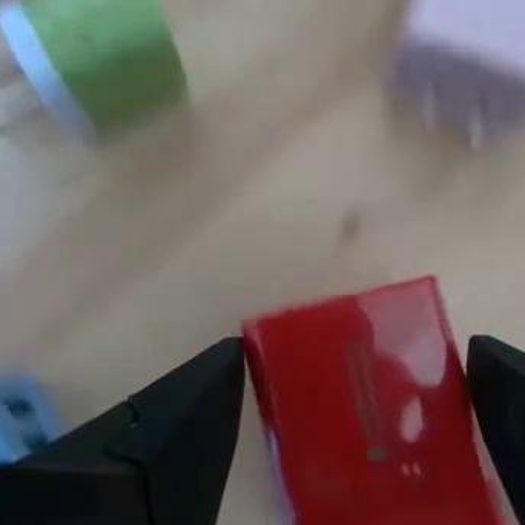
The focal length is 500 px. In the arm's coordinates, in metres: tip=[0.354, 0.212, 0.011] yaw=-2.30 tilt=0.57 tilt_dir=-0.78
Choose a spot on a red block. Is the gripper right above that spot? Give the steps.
Red block: at (356, 373)
Going straight down, the gripper lands at: (363, 358)
Gap right in the image ≈ -0.003 m
Gap up in the image ≈ -0.004 m
Image right, in the arm's axes = (cos(yaw), sin(yaw)) = (cos(-2.30), sin(-2.30)) = (-0.666, -0.746)
Image up, in the arm's axes = (-sin(yaw), cos(yaw)) = (0.746, -0.666)
Move = gap right × image right + gap up × image up = -0.003 × (-0.666, -0.746) + (-0.004) × (0.746, -0.666) = (-0.001, 0.005) m
Target = tip + move = (0.354, 0.212) + (-0.001, 0.005) = (0.353, 0.217) m
Length of the move = √((-0.001)² + 0.005²) = 0.005 m
Lined up (within 0.02 m)? 0.005 < 0.02, so yes
